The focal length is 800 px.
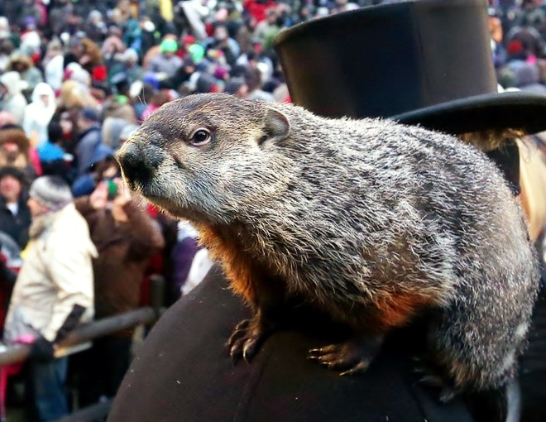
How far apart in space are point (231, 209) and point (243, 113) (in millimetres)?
235

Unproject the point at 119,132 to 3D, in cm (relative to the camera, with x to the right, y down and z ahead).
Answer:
(-157, -80, 819)

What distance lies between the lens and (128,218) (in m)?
5.59

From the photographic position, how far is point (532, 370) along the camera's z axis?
3.01 metres

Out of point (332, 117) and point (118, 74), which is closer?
point (332, 117)

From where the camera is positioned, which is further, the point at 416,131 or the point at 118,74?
the point at 118,74

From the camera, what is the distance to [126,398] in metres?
1.62

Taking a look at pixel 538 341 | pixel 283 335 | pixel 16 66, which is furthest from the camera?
pixel 16 66

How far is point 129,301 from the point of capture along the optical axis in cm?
551

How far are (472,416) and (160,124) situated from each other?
85 cm

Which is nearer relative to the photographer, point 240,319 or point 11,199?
point 240,319

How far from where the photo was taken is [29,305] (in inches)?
199

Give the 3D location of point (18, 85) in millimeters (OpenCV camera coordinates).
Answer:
(-3701, -1824, 11586)

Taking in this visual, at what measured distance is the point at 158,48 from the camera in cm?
1564

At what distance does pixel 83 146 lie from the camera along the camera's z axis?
27.9 ft

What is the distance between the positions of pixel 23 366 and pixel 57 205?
107 centimetres

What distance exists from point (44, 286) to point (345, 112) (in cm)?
357

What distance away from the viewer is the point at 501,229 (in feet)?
5.44

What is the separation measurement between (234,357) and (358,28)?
920 millimetres

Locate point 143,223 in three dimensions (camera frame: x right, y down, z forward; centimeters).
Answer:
(-90, 9, 555)

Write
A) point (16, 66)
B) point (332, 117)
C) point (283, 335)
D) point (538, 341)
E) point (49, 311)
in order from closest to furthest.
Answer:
point (283, 335), point (332, 117), point (538, 341), point (49, 311), point (16, 66)

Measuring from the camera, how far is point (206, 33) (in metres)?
18.1

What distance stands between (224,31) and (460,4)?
15.5 meters
